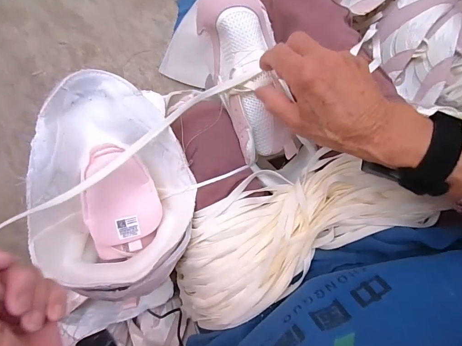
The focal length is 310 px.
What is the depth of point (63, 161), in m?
0.29
